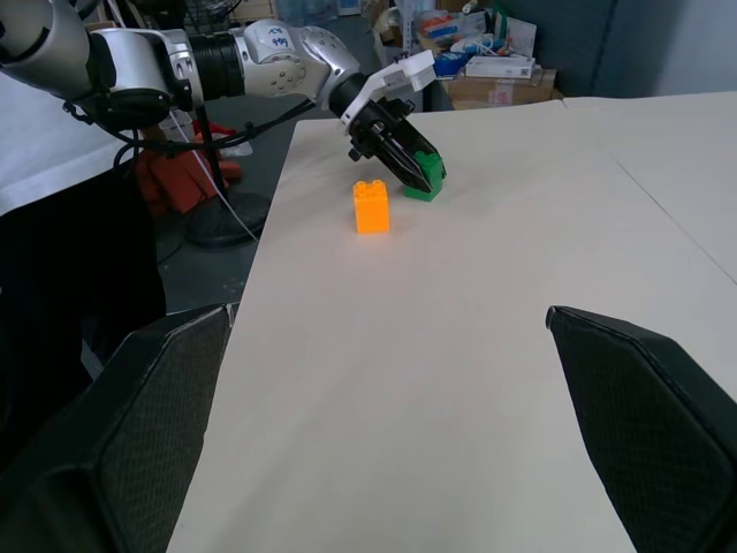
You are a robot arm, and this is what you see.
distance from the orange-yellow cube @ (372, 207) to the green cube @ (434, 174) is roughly 0.082 meters
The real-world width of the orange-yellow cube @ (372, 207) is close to 0.032 meters.
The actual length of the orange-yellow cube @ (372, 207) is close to 0.050 meters.
